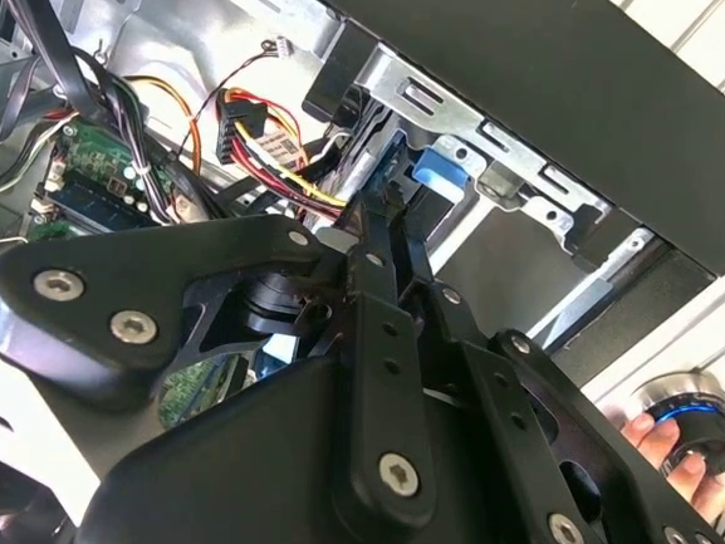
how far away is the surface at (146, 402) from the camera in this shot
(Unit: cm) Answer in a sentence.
Seen from the camera, the surface at (146, 402) lies at a depth of 6.9 cm.
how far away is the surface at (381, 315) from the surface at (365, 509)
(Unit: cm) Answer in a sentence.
Between the surface at (365, 509) and the surface at (381, 315), the distance is 4.0 cm.
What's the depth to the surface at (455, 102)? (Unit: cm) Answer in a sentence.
From where the picture was taken, the surface at (455, 102) is about 13.1 cm away.
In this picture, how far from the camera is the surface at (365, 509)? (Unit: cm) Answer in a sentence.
The distance from the camera to the surface at (365, 509) comes out to 5.8 cm.
